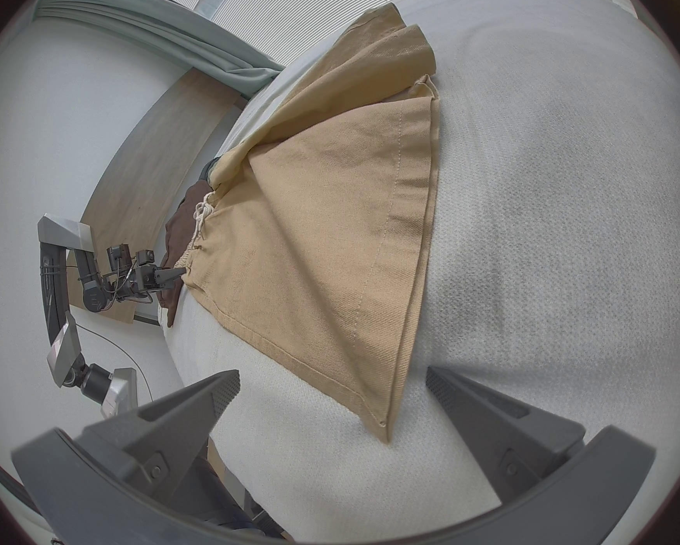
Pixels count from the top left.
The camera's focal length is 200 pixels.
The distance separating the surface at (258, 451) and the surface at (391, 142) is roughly 0.24 meters.
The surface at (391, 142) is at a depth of 0.11 meters.
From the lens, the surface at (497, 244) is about 0.07 meters away.
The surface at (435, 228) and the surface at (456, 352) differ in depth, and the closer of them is the surface at (456, 352).
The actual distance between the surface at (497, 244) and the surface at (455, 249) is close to 0.02 meters.
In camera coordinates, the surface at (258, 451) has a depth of 0.12 meters.
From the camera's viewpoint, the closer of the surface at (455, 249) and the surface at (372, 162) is the surface at (455, 249).
